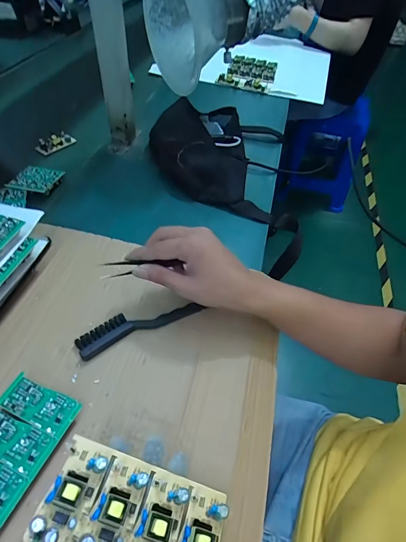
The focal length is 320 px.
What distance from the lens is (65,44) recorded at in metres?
0.854

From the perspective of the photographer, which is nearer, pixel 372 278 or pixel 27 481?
pixel 27 481

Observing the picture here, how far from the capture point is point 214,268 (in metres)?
0.345

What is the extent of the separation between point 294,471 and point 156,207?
44.2 centimetres

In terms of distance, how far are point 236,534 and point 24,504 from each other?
18.6 centimetres

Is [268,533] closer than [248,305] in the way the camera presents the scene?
No

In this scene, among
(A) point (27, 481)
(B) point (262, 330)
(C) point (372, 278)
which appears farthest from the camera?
(C) point (372, 278)

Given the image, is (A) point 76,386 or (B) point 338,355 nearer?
(A) point 76,386

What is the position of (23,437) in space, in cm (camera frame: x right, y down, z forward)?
(-16.2, 15.0, 29.5)

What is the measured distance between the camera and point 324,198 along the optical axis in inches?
59.40

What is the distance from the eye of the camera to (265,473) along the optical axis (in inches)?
12.85

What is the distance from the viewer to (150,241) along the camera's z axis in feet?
1.223

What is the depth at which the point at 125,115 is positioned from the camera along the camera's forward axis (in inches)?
23.32

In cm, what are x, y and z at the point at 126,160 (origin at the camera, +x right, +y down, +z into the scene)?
(-14.1, -20.2, 59.6)

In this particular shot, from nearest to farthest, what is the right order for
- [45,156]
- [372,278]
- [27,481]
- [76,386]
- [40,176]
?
[27,481] < [76,386] < [40,176] < [45,156] < [372,278]

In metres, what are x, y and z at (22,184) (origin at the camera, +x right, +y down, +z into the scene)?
(-0.297, -0.143, 0.533)

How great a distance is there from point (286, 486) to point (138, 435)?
0.809 ft

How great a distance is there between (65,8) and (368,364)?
1.336 metres

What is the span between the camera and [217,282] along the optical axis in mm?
346

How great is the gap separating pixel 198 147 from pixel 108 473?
19.33 inches

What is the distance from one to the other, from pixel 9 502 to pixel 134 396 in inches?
5.04

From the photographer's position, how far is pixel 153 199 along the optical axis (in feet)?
1.803

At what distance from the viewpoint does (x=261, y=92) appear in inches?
30.69
